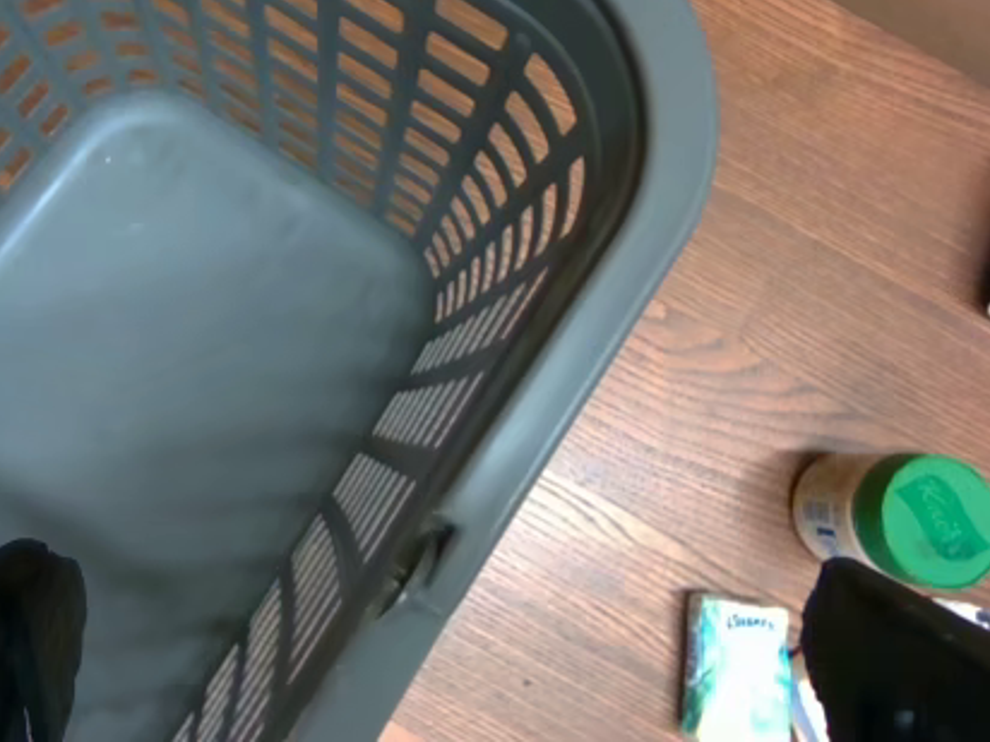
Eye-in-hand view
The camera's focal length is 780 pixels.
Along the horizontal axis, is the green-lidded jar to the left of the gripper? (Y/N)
N
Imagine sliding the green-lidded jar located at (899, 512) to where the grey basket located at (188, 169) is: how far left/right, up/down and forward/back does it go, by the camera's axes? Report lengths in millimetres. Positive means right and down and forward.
-368, -179, 53
